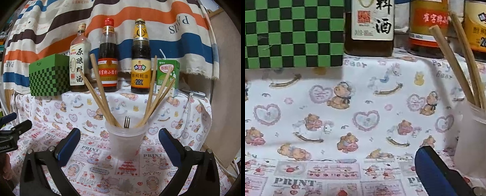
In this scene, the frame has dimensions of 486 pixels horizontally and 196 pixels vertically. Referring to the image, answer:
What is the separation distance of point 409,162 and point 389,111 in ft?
0.288

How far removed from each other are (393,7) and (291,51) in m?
0.151

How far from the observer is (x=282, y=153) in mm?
275

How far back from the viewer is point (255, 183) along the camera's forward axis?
8.67 inches

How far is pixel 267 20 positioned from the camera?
0.186 m

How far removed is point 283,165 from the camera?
265 millimetres

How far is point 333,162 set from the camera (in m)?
0.288

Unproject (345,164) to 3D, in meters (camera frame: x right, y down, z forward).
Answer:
(-0.027, 0.096, 0.286)

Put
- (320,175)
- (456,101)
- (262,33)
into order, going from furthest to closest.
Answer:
(456,101) > (320,175) > (262,33)

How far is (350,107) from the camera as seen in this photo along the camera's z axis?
0.270 m

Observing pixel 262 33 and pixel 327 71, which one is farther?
pixel 327 71

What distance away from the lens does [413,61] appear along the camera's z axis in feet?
0.896

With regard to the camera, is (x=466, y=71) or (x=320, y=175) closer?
(x=320, y=175)

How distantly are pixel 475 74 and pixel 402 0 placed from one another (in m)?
0.160

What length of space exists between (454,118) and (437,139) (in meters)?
0.042

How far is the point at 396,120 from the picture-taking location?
29.3 cm

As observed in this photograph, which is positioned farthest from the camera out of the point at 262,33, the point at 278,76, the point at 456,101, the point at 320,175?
the point at 456,101

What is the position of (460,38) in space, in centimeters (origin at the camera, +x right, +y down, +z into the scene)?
(10.6, -6.1, 20.5)

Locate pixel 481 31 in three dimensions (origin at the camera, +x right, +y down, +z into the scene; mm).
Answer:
(198, -104, 296)

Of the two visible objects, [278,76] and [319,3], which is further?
[278,76]

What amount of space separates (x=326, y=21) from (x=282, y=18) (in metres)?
0.046

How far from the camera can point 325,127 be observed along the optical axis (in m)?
0.272
